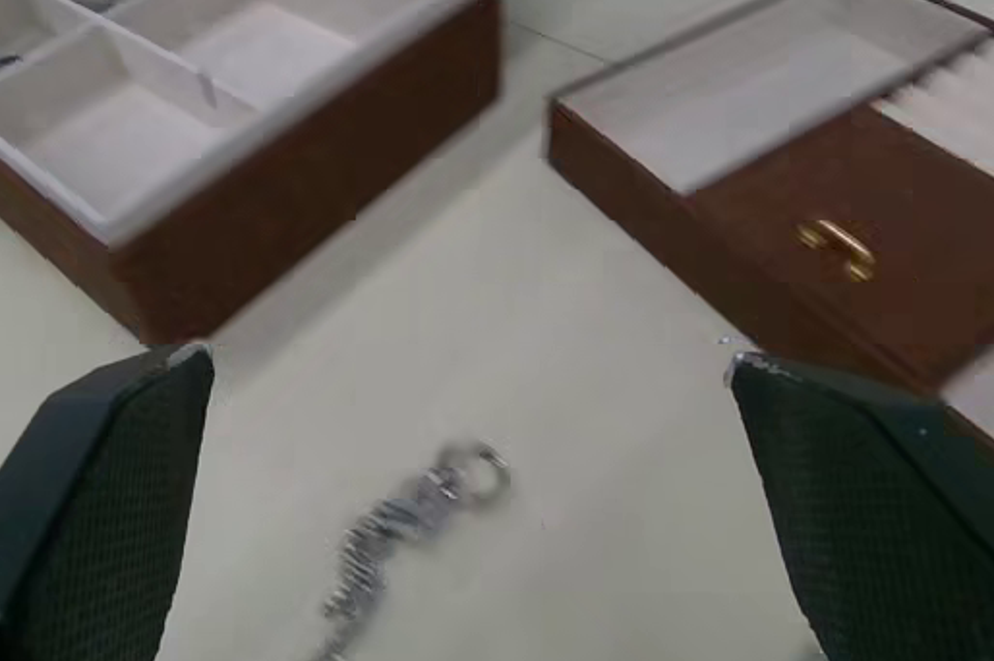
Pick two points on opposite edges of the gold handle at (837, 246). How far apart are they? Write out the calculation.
Physical span ≈ 2.3 cm
Edges: (805, 222), (875, 275)
Span in the image = √((875 − 805)² + (275 − 222)²) = 88 px
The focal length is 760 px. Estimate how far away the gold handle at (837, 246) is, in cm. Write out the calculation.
Distance from the camera = focal length × physical span / span in the image = 760 × 2.3 / 88 = 19.9 cm
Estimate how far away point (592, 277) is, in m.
0.244
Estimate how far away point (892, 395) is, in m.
0.078
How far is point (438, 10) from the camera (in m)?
0.249
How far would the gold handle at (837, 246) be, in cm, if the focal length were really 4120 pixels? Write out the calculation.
Distance from the camera = focal length × physical span / span in the image = 4120 × 2.3 / 88 = 107.7 cm
